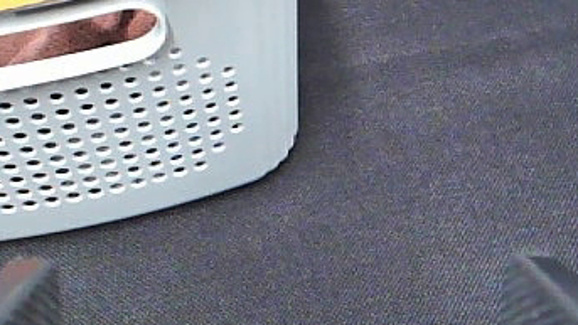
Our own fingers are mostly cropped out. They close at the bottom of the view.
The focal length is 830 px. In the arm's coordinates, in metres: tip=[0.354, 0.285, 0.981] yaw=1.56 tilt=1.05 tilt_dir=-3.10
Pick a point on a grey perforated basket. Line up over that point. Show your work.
Grey perforated basket: at (76, 145)
Where the gripper would land: below the picture
Error right in the picture ~ -0.100 m
Error up in the picture ~ 0.166 m
Picture right, in the arm's axes = (cos(yaw), sin(yaw)) = (cos(1.56), sin(1.56)) = (0.011, 1.000)
Picture up, in the arm's axes = (-sin(yaw), cos(yaw)) = (-1.000, 0.011)
Move = error right * picture right + error up * picture up = -0.100 * (0.011, 1.000) + 0.166 * (-1.000, 0.011) = (-0.167, -0.098) m
New position = tip + move = (0.354, 0.285) + (-0.167, -0.098) = (0.187, 0.187) m
Length of the move = sqrt((-0.167)**2 + (-0.098)**2) = 0.194 m
Lined up to begin with (within 0.02 m)? 0.194 >= 0.02, so no
